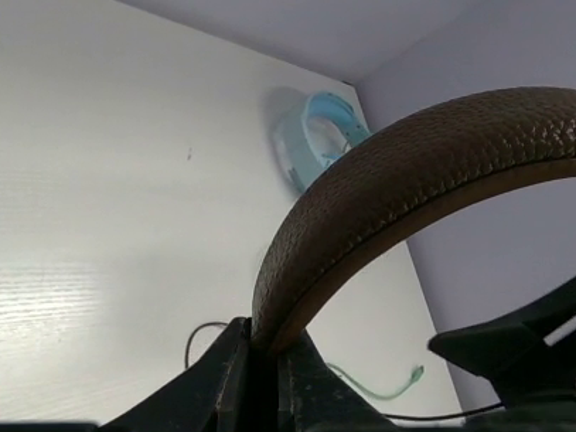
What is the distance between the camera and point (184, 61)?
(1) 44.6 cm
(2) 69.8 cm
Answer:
(2)
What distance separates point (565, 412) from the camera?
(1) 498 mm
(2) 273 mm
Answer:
(2)
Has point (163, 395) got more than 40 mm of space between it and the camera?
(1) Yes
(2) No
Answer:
(1)
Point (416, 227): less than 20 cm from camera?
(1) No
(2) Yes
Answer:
(2)
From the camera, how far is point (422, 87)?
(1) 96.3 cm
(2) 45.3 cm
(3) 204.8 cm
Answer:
(1)
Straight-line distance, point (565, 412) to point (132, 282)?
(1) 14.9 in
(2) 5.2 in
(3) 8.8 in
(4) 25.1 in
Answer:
(1)
